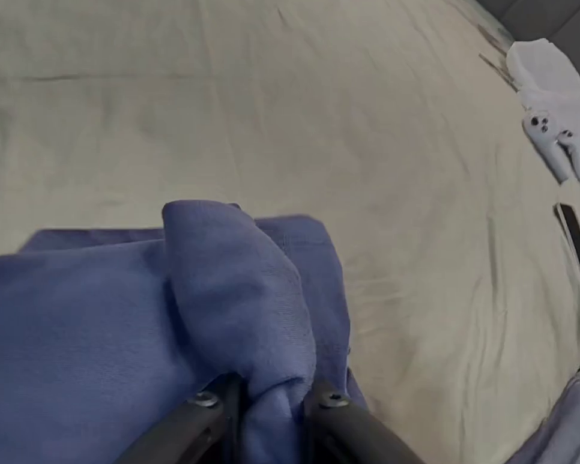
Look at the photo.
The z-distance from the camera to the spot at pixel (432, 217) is 28cm.
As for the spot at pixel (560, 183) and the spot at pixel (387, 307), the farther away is the spot at pixel (560, 183).
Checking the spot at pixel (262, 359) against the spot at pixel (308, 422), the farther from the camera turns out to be the spot at pixel (262, 359).
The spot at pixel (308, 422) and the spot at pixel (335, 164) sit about 21cm from each other.
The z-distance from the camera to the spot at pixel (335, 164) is 27cm.
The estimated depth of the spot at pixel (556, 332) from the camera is 30cm.
